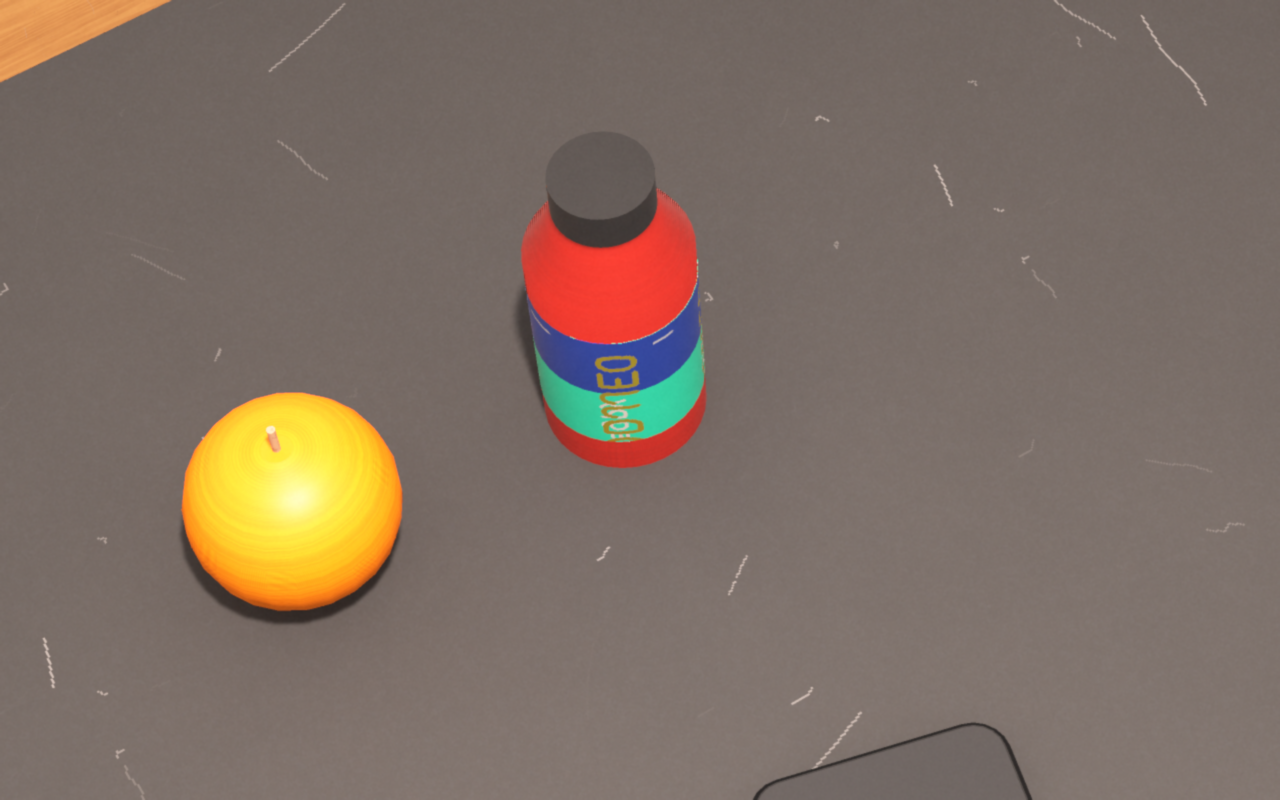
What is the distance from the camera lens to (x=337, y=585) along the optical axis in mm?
831

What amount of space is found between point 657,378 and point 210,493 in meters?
0.13

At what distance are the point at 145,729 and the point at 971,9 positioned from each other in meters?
0.36

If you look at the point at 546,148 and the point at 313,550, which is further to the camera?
the point at 546,148

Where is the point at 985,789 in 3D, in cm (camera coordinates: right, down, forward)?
(9.5, 10.7, 80.8)

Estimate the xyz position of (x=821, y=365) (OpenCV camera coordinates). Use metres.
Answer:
(0.055, -0.011, 0.896)

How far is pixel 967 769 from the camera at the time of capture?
0.81 m

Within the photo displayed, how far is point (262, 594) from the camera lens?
82.9 cm

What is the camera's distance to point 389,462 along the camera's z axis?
0.84 meters

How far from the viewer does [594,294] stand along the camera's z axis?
2.658 ft

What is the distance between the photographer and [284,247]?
93.1cm

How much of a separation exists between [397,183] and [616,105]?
0.249 feet

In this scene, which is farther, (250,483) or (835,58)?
(835,58)

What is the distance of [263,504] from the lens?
81.6 centimetres

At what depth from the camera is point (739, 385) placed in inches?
35.17
